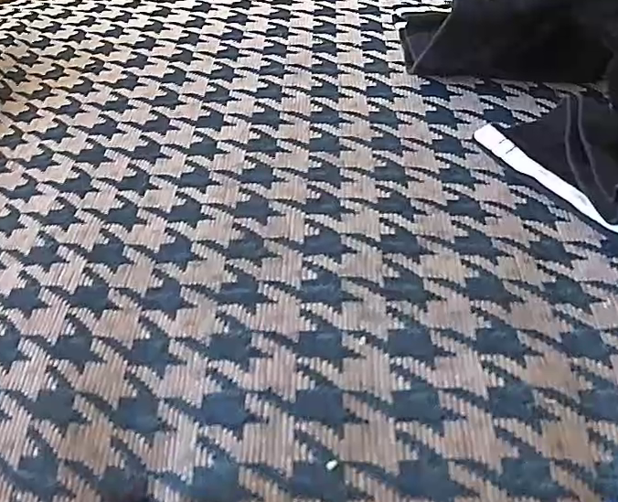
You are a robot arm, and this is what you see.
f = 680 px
1. Between pixel <416, 249> and pixel <559, 101>, how far is it?
A: 22 cm
B: 13 cm
B
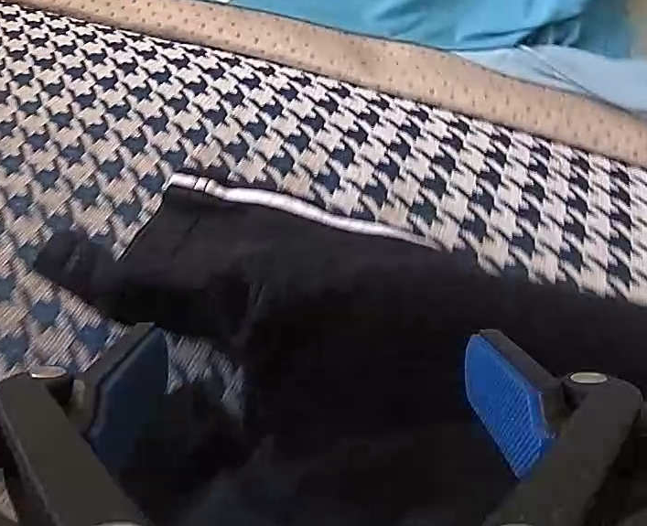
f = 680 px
2. Between pixel <162, 73> and pixel <339, 80>, how far is it?
A: 18 cm
B: 7 cm
C: 29 cm
D: 11 cm
D
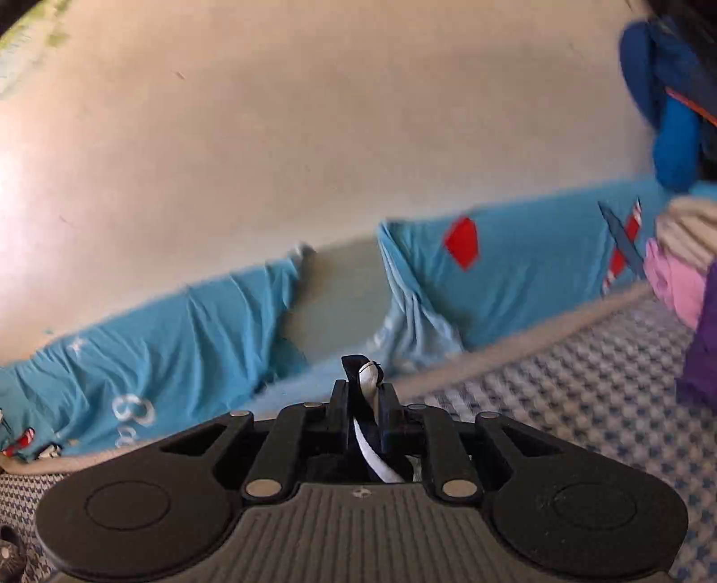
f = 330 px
3. Between pixel <577, 190> and pixel <611, 279>, how far is it?
A: 14 cm
B: 29 cm
A
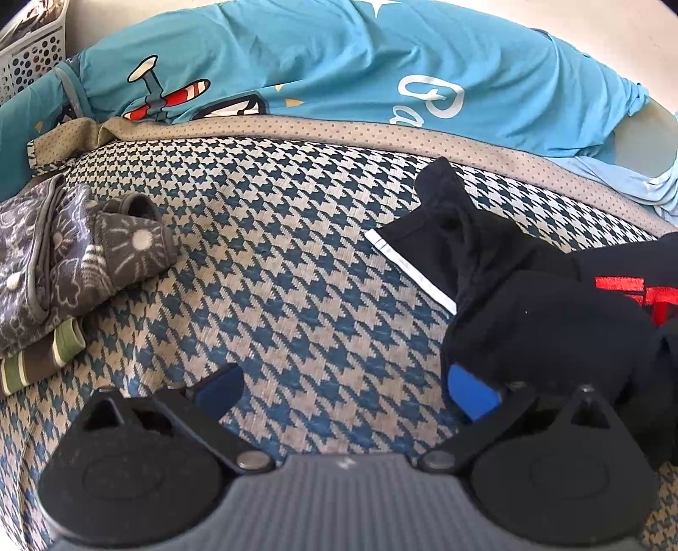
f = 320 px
4. Between pixel <287, 219> and pixel <335, 277>, how far is it?
A: 3 cm
B: 7 cm
C: 2 cm
B
